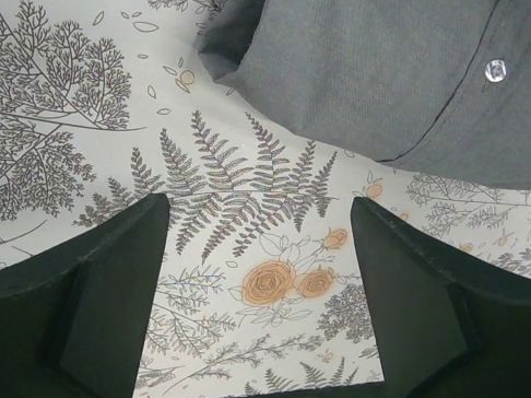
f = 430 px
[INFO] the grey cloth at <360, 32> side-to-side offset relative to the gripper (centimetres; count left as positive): -4.6
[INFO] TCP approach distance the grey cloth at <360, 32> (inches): 3.4
